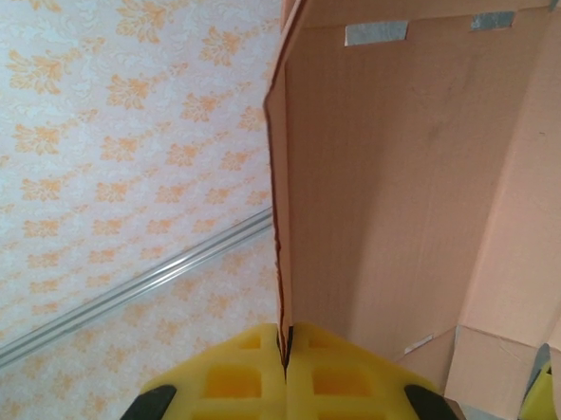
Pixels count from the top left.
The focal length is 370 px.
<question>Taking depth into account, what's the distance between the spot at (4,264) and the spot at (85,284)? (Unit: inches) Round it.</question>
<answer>Looks like 7 in.</answer>
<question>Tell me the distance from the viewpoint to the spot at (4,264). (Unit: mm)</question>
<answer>Its depth is about 610 mm.</answer>
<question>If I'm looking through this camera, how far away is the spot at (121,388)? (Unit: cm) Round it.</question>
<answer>Roughly 76 cm from the viewpoint.</answer>
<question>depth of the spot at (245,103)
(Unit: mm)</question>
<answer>It's 538 mm away.</answer>
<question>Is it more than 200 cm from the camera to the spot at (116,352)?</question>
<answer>No.</answer>
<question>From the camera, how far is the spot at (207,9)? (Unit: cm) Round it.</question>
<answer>40 cm from the camera.</answer>
